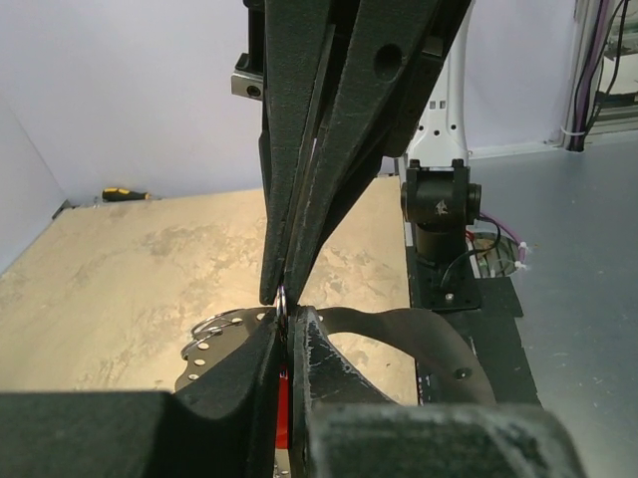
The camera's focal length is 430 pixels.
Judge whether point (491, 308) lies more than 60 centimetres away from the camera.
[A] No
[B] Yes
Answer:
A
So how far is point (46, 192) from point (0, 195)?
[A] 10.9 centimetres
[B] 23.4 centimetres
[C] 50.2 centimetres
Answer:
A
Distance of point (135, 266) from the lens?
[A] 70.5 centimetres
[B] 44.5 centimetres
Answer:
A
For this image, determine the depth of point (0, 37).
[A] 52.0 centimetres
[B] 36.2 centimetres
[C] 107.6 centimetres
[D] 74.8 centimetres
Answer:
D
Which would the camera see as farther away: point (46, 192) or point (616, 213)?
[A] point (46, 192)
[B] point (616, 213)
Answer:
A
